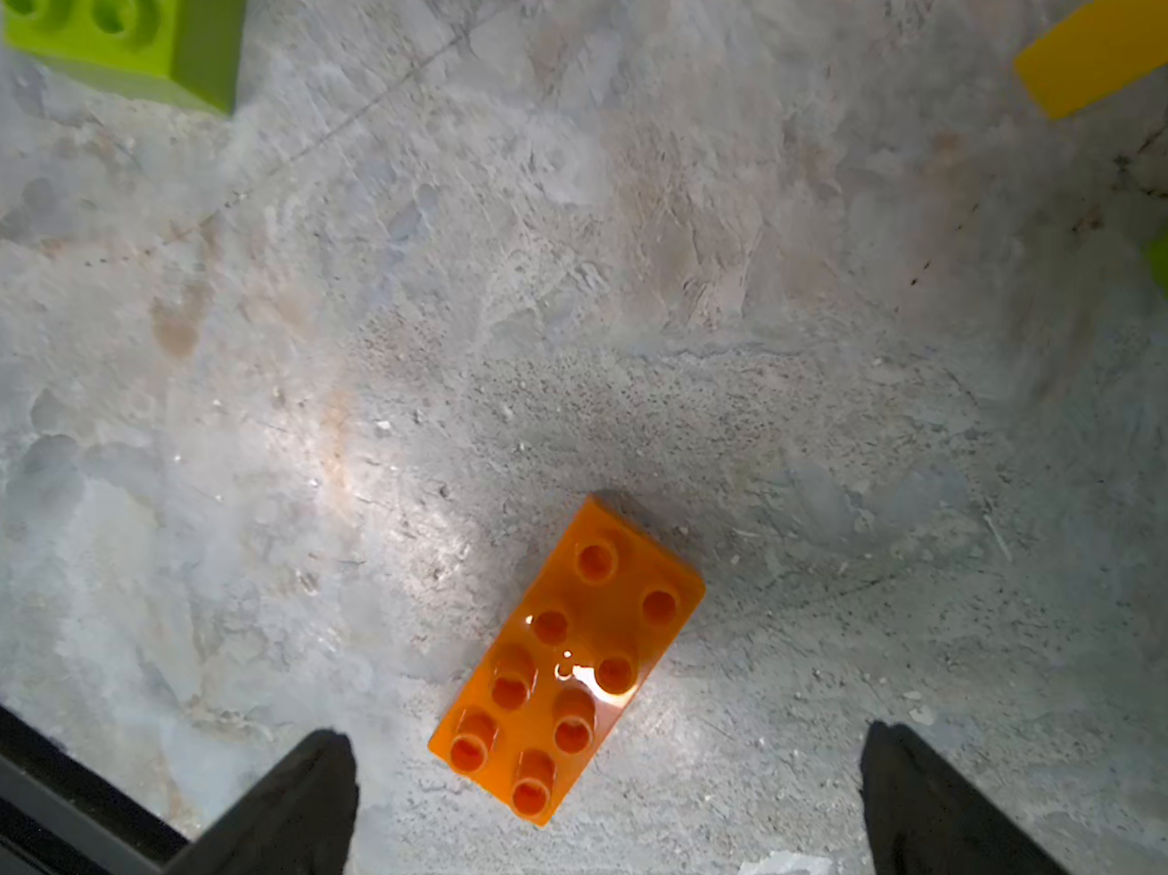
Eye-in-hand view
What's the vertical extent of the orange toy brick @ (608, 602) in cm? 1.6
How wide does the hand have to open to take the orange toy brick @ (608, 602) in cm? 3.0
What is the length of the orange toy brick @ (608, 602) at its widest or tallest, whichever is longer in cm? 6.4
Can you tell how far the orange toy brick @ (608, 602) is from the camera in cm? 12.8
